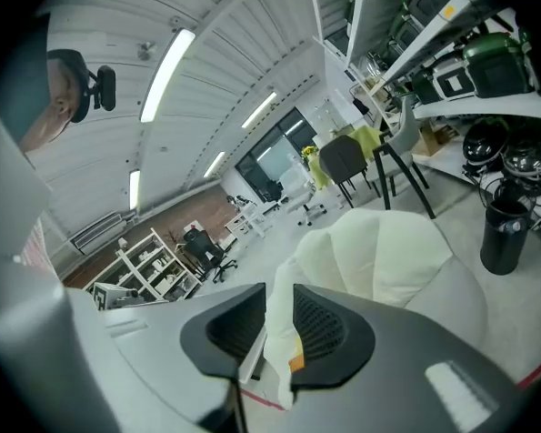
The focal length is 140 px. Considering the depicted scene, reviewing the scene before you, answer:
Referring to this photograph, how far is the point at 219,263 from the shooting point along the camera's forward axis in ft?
8.291

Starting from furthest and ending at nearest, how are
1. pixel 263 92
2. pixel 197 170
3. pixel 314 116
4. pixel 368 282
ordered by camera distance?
pixel 197 170, pixel 314 116, pixel 263 92, pixel 368 282

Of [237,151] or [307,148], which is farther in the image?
[237,151]

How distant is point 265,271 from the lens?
5.894ft

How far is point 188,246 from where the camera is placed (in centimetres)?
231.6

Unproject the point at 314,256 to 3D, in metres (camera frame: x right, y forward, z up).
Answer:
(0.207, 0.620, -0.194)

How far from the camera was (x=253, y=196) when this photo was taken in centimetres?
496.7

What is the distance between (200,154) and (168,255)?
294.3 centimetres

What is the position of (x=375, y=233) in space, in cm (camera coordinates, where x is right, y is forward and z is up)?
(36.1, 39.5, -5.8)

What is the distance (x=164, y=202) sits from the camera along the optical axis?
154.22 inches

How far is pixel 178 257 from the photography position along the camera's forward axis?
136.69 inches

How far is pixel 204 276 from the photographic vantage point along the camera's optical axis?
3.279 meters

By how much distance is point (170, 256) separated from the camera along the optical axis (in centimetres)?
314.5

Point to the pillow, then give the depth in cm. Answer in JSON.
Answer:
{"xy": [387, 257], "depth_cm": 33.6}

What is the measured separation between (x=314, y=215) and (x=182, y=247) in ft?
12.141

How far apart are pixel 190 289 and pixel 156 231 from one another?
209.7 centimetres

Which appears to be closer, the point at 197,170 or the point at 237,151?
the point at 197,170

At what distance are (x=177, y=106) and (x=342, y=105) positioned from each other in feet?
13.349
